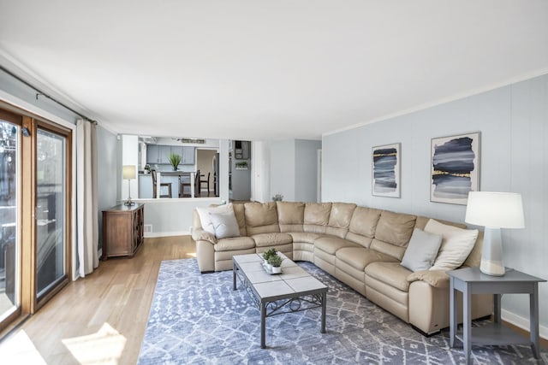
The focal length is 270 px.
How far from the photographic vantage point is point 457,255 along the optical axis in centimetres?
262

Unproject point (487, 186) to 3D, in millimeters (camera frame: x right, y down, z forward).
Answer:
(2303, 46, 2920)

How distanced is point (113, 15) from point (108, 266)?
12.9 ft

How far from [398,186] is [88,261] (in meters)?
4.71

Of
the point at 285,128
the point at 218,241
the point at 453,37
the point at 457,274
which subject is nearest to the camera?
the point at 453,37

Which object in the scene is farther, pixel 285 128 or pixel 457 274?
pixel 285 128

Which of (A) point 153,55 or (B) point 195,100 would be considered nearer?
(A) point 153,55

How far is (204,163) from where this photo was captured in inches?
492

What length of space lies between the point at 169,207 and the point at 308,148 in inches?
148

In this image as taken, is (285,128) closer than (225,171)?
Yes

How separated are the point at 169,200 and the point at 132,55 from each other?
4737 millimetres

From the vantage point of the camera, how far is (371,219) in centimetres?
402

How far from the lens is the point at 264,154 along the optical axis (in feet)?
29.1

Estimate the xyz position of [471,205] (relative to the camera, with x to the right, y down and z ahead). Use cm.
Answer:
(174, 20, 238)

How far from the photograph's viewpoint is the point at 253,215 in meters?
4.91

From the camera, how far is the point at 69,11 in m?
1.57

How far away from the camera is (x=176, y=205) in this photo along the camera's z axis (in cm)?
651

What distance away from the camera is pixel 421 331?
97.5 inches

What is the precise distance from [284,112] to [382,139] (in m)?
1.68

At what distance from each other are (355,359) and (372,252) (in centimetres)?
158

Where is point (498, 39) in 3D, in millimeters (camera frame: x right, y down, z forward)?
(1589, -1011, 1914)

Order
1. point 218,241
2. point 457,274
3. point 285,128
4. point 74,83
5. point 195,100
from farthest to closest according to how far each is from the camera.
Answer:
point 285,128
point 218,241
point 195,100
point 74,83
point 457,274

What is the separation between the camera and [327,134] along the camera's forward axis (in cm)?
595
